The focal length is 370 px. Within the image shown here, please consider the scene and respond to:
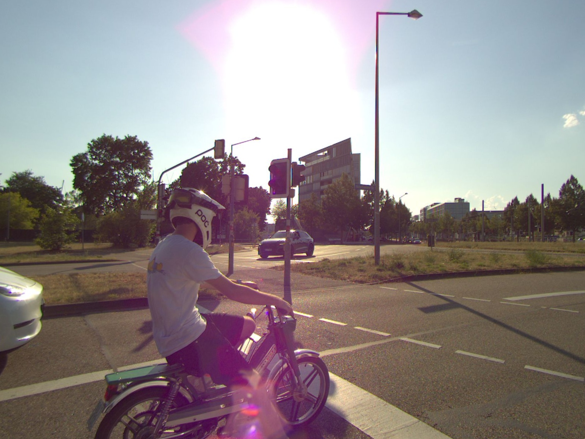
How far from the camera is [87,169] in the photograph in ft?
217

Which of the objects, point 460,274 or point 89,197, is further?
point 89,197

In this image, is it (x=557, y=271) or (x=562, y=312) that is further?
(x=557, y=271)

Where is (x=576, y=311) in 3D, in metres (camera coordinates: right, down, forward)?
(5.08, 1.59, 6.99)

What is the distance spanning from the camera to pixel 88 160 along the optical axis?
228 feet

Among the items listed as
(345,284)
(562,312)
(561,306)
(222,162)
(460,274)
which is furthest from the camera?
(222,162)

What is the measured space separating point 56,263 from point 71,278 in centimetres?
891

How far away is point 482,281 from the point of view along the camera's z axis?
10656mm

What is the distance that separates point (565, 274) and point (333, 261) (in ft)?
24.1

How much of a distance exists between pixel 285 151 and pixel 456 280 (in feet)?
19.3

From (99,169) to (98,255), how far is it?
184 feet

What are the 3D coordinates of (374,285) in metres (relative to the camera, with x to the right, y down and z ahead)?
(2.06, 1.61, 9.52)

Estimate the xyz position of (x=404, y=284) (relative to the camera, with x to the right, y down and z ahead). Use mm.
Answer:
(2859, 1617, 9751)

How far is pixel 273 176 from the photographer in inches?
378

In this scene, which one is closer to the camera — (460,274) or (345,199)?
(460,274)

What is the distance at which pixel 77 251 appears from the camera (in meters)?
23.7

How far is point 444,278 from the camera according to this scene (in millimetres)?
11125

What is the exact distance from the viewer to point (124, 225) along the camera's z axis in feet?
97.6

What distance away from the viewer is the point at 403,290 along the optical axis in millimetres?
8896

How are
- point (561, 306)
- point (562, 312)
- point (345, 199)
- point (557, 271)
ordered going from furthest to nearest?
point (345, 199)
point (557, 271)
point (561, 306)
point (562, 312)

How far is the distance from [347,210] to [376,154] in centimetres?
5886

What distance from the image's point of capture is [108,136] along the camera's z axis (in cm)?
6742

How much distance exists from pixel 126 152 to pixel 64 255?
5245cm
